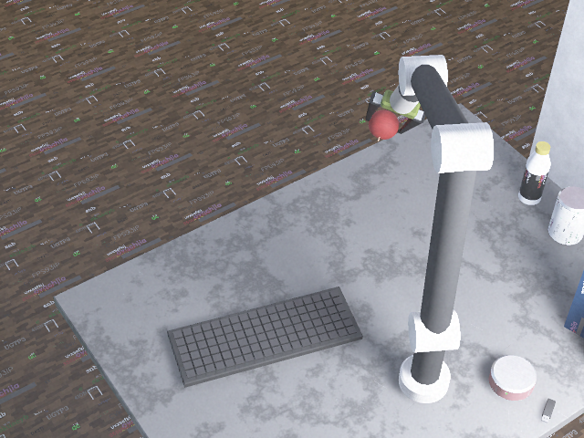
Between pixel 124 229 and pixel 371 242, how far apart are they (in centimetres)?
141.8

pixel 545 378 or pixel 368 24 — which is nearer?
pixel 545 378

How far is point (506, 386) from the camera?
6.248 feet

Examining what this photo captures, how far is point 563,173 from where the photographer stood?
9.194 feet

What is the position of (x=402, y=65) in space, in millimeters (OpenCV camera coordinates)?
(205, -285, 1910)

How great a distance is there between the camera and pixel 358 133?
374.2 centimetres

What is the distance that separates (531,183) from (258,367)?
72.9 cm

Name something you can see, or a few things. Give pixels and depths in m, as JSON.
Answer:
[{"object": "plug", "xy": [547, 410], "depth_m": 1.902}]

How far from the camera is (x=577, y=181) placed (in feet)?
9.077

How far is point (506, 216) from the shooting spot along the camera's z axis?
224.2cm

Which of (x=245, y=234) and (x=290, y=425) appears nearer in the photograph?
(x=290, y=425)

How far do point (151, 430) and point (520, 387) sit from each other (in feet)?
2.231

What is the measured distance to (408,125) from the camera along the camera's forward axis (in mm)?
2129

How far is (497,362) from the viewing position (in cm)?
194.0

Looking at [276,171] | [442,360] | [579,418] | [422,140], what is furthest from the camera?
[276,171]

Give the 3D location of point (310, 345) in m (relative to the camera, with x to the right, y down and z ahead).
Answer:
(0.036, 0.243, 1.984)

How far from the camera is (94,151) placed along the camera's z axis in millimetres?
3655

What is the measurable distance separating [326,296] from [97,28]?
241.6 centimetres
